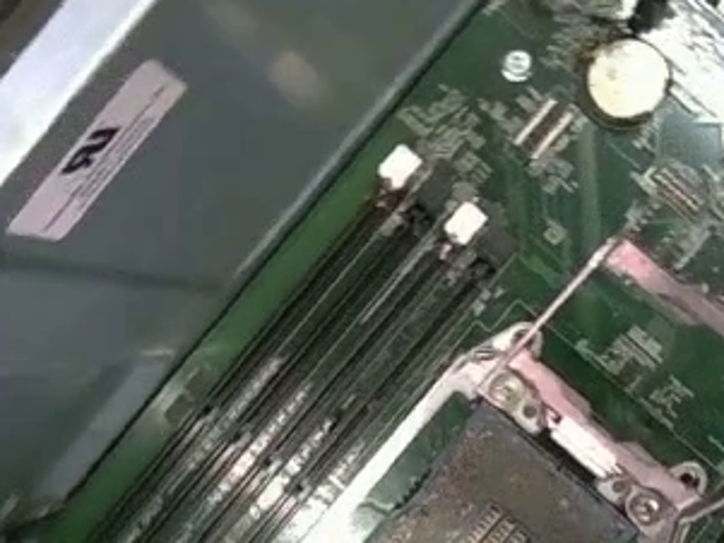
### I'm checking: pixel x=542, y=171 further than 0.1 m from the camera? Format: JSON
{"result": true}

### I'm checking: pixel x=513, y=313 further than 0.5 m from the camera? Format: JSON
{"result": false}

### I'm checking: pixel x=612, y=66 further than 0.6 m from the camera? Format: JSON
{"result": false}

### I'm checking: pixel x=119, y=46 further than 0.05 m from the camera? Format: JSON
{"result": true}

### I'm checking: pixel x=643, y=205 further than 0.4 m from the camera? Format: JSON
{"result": false}

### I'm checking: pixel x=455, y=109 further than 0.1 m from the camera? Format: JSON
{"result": true}

